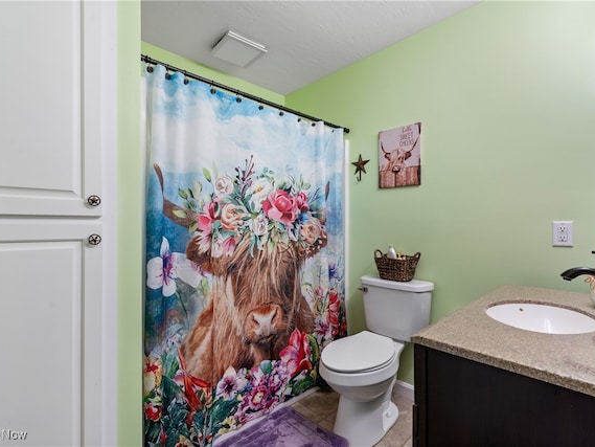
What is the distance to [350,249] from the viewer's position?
2107mm

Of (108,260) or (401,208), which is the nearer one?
(108,260)

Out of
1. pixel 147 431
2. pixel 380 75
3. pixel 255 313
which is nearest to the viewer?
pixel 147 431

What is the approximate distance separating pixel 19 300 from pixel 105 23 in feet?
2.72

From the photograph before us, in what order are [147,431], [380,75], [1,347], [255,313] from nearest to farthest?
[1,347] → [147,431] → [255,313] → [380,75]

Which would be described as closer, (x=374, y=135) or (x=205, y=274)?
(x=205, y=274)

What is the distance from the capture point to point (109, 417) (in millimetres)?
880

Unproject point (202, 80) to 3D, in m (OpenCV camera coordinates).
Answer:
(-0.45, -0.68, 1.34)

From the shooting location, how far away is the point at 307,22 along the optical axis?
5.43 feet

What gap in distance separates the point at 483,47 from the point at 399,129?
57cm

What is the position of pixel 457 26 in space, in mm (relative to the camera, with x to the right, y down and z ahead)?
(912, -1118, 1577)

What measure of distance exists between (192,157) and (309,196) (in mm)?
784

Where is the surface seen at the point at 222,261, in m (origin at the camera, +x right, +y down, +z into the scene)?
(-0.38, 0.19, 1.43)

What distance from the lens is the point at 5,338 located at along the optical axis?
2.43 feet

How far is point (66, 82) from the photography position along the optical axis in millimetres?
806

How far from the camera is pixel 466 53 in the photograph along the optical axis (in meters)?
1.55

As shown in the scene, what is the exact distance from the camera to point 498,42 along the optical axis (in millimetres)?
1446

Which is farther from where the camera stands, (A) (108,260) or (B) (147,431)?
(B) (147,431)

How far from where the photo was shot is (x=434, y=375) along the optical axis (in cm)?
74

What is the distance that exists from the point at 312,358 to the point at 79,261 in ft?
4.81

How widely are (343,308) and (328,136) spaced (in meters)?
1.24

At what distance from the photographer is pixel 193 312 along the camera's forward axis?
1.32 metres

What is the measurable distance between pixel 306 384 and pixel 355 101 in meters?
1.99
